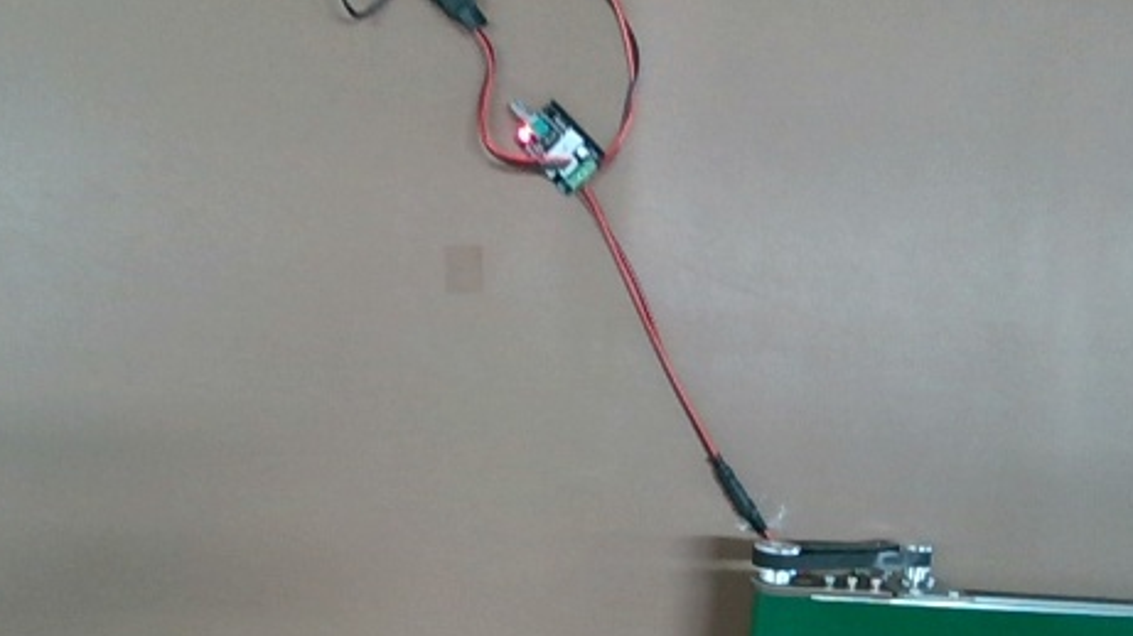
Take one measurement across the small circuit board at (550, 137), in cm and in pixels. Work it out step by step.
Physical span ≈ 6.3 cm
Opposite edges: (519, 104), (588, 177)
Apparent span = √((588 − 519)² + (177 − 104)²) = 100 px
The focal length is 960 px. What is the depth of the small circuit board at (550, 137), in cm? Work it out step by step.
Depth = focal length × physical span / apparent span = 960 × 6.3 / 100 = 60.5 cm
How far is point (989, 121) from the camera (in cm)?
61.2
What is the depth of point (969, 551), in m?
0.637
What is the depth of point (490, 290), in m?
0.600
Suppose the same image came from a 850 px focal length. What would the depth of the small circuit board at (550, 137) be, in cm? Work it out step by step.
Depth = focal length × physical span / apparent span = 850 × 6.3 / 100 = 53.5 cm
